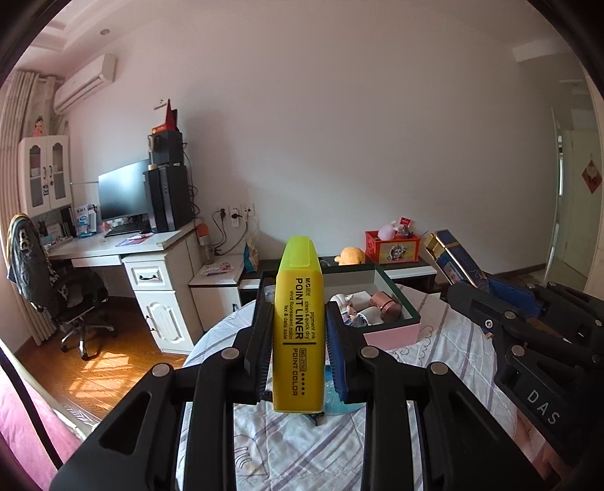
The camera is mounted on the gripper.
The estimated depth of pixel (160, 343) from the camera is 47 inches.
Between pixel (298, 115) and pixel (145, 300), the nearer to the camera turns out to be pixel (145, 300).
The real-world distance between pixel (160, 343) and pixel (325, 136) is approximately 66 inches.
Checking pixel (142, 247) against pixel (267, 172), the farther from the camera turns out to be pixel (267, 172).
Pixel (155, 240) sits 41 inches from the camera.
